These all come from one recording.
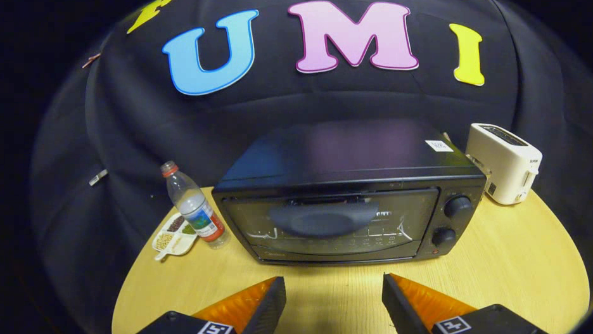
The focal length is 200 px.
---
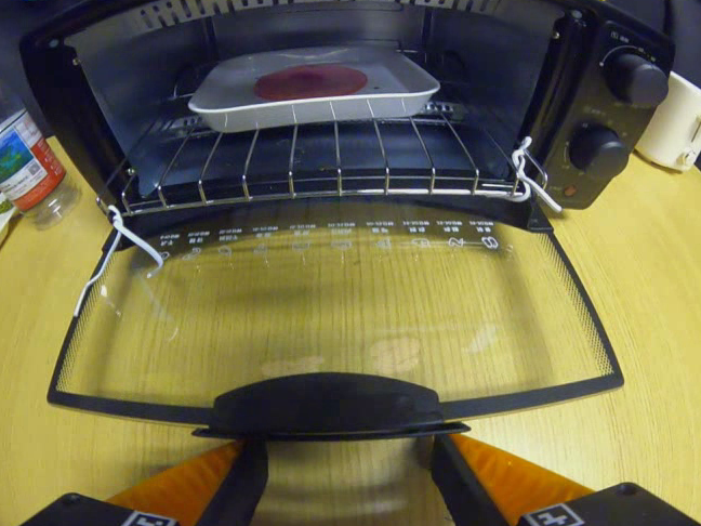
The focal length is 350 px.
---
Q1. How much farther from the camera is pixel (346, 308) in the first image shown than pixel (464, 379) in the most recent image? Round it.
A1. 2 inches

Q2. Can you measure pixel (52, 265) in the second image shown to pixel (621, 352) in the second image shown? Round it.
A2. ~16 inches

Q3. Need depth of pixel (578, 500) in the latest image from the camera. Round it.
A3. ~2 inches

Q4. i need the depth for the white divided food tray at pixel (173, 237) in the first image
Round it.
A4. ~16 inches

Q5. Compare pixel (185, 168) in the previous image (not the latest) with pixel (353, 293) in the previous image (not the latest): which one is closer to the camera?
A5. Pixel (353, 293) in the previous image (not the latest)

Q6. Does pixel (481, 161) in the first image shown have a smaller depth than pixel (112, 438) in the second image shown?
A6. Nope

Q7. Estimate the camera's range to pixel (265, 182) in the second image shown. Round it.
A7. ~8 inches

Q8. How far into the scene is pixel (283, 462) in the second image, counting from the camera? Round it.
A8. ~5 inches

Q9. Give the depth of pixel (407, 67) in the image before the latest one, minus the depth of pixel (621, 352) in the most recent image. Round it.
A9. 13 inches

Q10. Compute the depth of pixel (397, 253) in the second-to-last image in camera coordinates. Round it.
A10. ~9 inches

